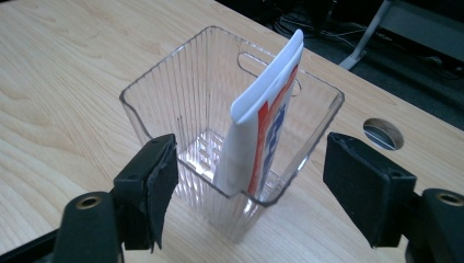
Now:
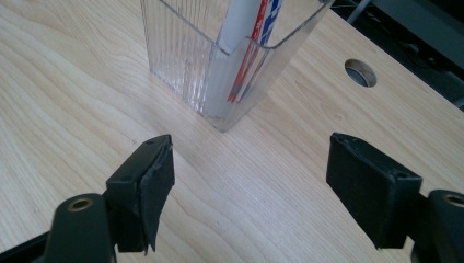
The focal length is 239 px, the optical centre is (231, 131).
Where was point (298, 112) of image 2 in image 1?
[319, 199]
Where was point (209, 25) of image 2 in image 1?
[212, 119]
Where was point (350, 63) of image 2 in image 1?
[369, 121]
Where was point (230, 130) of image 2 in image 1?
[245, 239]
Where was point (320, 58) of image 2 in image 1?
[334, 126]
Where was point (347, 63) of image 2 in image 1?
[365, 122]
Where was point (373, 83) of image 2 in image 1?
[400, 143]
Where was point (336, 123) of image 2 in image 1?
hidden
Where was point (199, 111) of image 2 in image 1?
[210, 220]
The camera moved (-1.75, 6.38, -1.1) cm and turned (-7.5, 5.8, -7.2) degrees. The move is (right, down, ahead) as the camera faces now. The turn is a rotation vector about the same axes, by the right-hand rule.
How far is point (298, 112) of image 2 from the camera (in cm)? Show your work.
Match in image 1: (319, 199)
Lens distortion: small
Corrected for the turn = (319, 199) rotated by (7.5, -5.8, 7.2) degrees = (284, 173)
Shift in y = 173 - 112 = 61 px
Pixels from centre = 173 - 131 = 42 px
Depth = (focal length * move down - pixels from centre * move ahead) / shift = (239 * 6.38 - 42 * (-1.1)) / 61 = (1524.82 - (-46.2)) / 61 = 1571.02 / 61 = 25.8 cm
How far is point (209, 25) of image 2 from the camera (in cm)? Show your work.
Match in image 1: (212, 119)
Lens distortion: small
Corrected for the turn = (212, 119) rotated by (7.5, -5.8, 7.2) degrees = (191, 83)
Shift in y = 83 - 25 = 58 px
Pixels from centre = 83 - 131 = -48 px
Depth = (focal length * move down - pixels from centre * move ahead) / shift = (239 * 6.38 - (-48) * (-1.1)) / 58 = (1524.82 - 52.8) / 58 = 1472.02 / 58 = 25.4 cm
